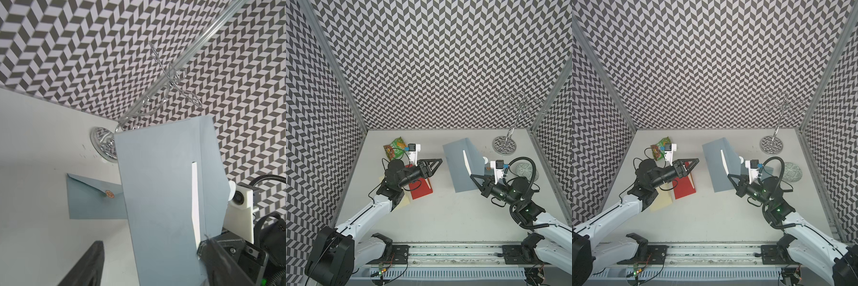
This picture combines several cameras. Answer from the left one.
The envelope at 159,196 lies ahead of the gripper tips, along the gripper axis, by 68 millimeters.
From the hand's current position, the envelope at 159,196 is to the right.
